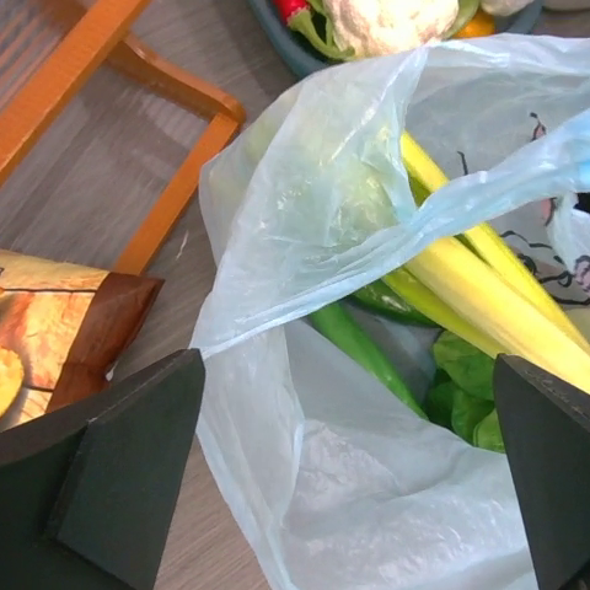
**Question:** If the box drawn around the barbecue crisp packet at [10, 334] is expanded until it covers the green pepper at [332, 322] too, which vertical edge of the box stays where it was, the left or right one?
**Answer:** left

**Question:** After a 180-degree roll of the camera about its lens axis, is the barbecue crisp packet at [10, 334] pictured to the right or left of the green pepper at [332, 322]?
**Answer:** right

